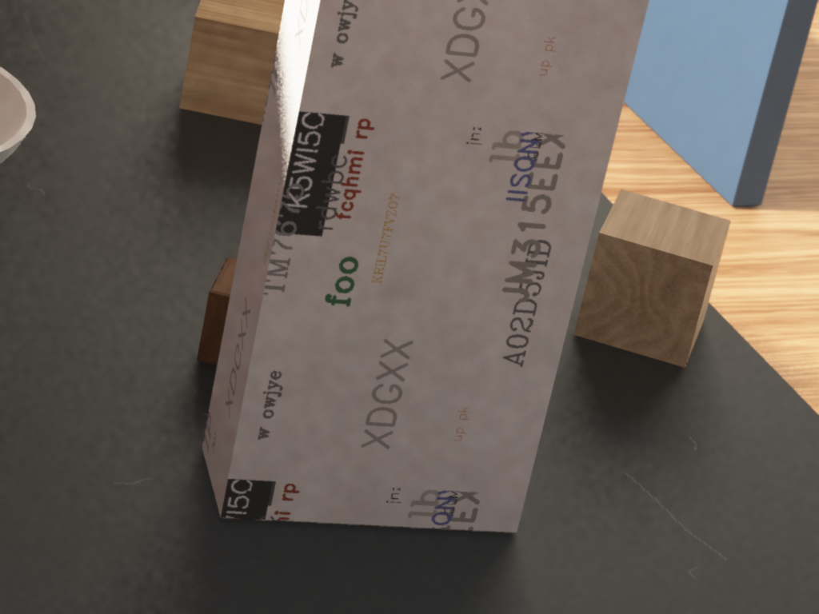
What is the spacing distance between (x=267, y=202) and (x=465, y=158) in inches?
2.19

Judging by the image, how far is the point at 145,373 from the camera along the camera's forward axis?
2.871ft

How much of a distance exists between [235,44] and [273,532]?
0.909ft

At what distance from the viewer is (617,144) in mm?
2814

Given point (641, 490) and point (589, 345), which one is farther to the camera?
point (589, 345)

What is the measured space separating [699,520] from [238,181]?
9.09 inches

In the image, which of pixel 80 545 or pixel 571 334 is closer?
pixel 80 545

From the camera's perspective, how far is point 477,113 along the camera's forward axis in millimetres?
764

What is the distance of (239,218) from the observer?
38.59 inches

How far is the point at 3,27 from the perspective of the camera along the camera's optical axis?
1.084 meters

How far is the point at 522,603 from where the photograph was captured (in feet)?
2.635

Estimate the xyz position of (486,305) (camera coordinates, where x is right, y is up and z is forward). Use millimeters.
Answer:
(21, 0, 794)

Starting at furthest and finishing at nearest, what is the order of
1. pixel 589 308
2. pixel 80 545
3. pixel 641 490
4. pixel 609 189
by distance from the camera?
1. pixel 609 189
2. pixel 589 308
3. pixel 641 490
4. pixel 80 545

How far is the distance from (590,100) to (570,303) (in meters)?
0.062

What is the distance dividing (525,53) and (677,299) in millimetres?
199

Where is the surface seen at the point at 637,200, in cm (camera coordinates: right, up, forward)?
(7.6, 3.6, 96.3)

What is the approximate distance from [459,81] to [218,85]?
0.299 metres

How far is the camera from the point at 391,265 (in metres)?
0.782

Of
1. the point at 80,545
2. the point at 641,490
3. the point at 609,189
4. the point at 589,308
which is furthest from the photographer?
the point at 609,189

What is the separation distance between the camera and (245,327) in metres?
0.796

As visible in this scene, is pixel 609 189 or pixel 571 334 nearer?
pixel 571 334

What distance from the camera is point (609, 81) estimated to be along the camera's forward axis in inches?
30.20

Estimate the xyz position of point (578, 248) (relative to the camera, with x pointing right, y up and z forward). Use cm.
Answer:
(4.6, 1.6, 79.1)
